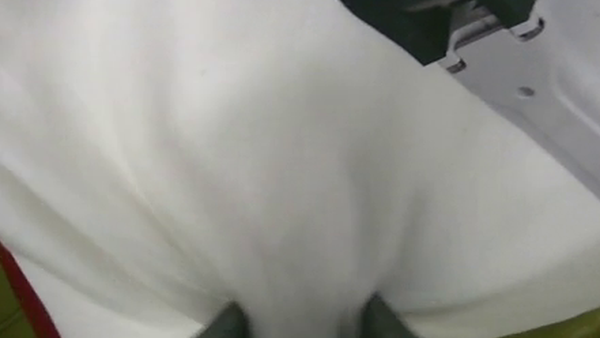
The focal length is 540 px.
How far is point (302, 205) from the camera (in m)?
0.128
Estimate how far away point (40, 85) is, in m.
0.120
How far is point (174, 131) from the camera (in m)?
0.121
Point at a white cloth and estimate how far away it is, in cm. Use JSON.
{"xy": [146, 89], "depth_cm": 12.0}
